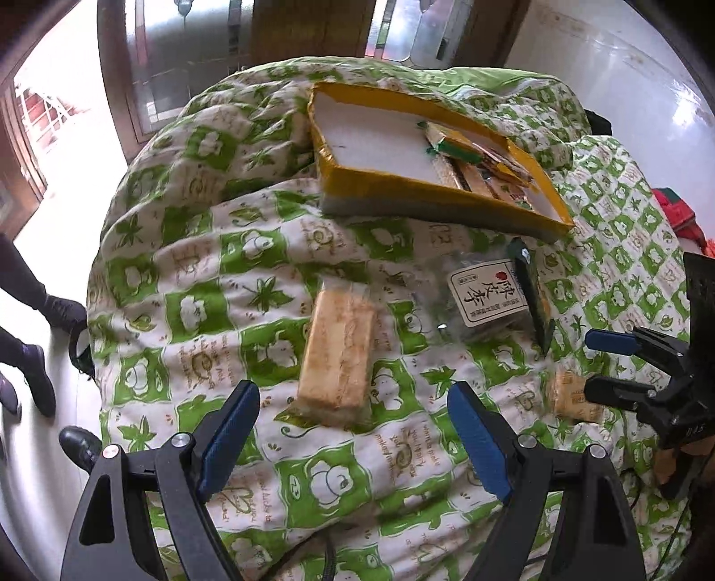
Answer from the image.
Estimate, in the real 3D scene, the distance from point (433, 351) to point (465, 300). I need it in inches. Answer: 1.6 in
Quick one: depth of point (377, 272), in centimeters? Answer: 18.1 cm
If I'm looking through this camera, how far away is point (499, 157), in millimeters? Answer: 256 mm
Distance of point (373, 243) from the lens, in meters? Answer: 0.189 m
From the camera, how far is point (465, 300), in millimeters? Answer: 173 mm
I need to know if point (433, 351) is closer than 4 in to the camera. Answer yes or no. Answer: No
